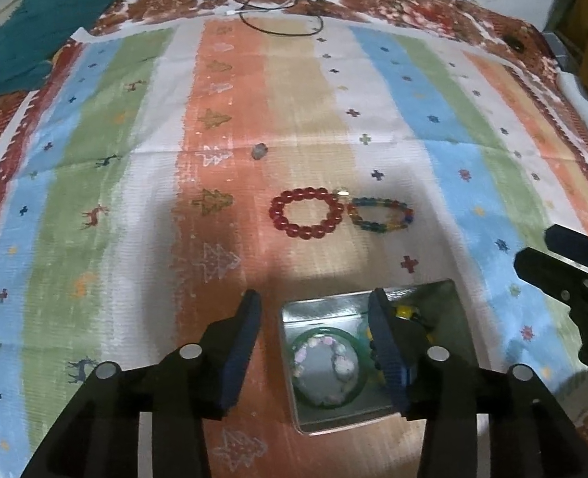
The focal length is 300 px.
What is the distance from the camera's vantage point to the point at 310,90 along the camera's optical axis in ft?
1.313

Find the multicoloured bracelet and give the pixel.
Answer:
(381, 214)

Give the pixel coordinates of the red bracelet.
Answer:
[306, 219]

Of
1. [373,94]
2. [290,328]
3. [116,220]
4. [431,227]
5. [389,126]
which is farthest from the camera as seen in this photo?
[373,94]

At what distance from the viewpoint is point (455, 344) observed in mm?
206

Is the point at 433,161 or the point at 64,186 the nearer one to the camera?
the point at 64,186

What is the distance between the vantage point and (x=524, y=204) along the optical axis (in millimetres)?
351

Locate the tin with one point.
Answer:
(448, 297)

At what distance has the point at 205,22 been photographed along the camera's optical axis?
482mm

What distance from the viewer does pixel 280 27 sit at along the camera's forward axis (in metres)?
0.492

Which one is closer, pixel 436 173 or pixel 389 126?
pixel 436 173

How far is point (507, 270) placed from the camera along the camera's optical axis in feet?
0.949

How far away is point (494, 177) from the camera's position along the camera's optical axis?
0.366m

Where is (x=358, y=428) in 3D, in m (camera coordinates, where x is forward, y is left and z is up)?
(0.204, -0.050, -0.158)

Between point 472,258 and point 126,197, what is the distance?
39.1 centimetres

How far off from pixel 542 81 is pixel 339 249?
3.459 feet

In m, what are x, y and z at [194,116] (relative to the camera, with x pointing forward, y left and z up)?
(0.349, 0.132, 0.158)

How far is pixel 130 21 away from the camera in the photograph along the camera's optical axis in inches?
19.17

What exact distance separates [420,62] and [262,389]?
0.641m

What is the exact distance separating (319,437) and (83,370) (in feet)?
0.695
